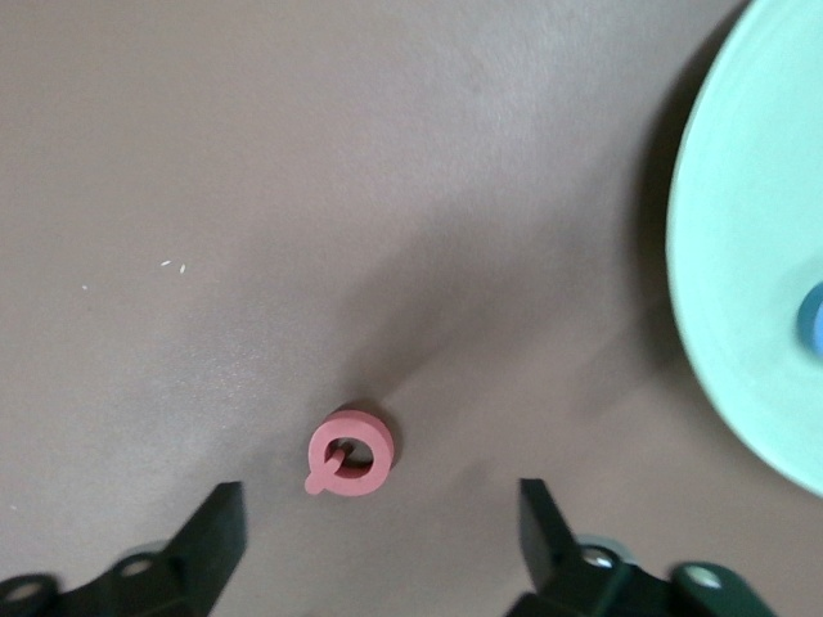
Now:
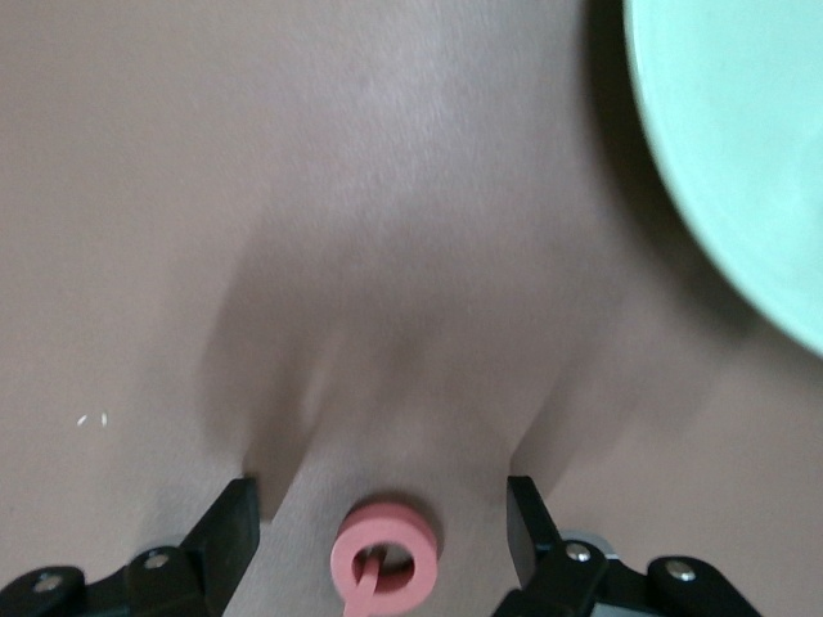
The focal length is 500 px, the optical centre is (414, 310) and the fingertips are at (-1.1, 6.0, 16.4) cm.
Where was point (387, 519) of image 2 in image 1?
[363, 424]
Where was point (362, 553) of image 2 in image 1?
[336, 441]
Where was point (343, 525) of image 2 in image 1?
[329, 416]
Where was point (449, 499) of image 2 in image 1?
[415, 427]
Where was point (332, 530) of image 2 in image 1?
[320, 417]
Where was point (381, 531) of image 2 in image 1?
[355, 431]
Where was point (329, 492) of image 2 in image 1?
[328, 389]
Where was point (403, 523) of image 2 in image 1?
[374, 431]
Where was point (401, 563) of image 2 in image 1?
[362, 461]
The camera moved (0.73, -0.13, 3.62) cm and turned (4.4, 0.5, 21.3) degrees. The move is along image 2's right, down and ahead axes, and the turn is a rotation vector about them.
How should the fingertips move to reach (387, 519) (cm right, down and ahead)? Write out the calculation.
In image 1: (363, 424)
Lens distortion: small
Corrected for the turn = (363, 424) rotated by (-4.4, -0.5, -21.3) degrees = (411, 476)
Parallax in y = 476 - 519 = -43 px
Pixels from centre = 476 - 310 = 166 px
Depth = (focal length · move down - pixels from centre · move ahead) / parallax = (500 · (-0.13) - 166 · 3.62) / (-43) = (-65 - 600.92) / (-43) = -665.92 / (-43) = 15.5 cm
Right of the camera = (x - centre x) · depth / focal length = (387 - 414) · 15.5 / 500 = -0.8 cm
Down from the camera = (y - centre y) · depth / focal length = (519 - 310) · 15.5 / 500 = 6.5 cm
Offset = (right, down, depth) - fingertips = (-0.8, 6.5, 15.5) - (-1.1, 6.0, 16.4) = (0.3, 0.5, -0.9) cm
Is that point where the fingertips would close? yes
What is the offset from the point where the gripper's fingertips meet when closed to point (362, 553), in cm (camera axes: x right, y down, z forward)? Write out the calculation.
In image 1: (336, 441)
Lens distortion: small
Corrected for the turn = (336, 441) rotated by (-4.4, -0.5, -21.3) degrees = (391, 503)
Parallax in y = 503 - 553 = -50 px
Pixels from centre = 503 - 310 = 193 px
Depth = (focal length · move down - pixels from centre · move ahead) / parallax = (500 · (-0.13) - 193 · 3.62) / (-50) = (-65 - 698.66) / (-50) = -763.66 / (-50) = 15.3 cm
Right of the camera = (x - centre x) · depth / focal length = (362 - 414) · 15.3 / 500 = -1.6 cm
Down from the camera = (y - centre y) · depth / focal length = (553 - 310) · 15.3 / 500 = 7.4 cm
Offset = (right, down, depth) - fingertips = (-1.6, 7.4, 15.3) - (-1.1, 6.0, 16.4) = (-0.5, 1.4, -1.1) cm
Is that point where the fingertips would close? maybe
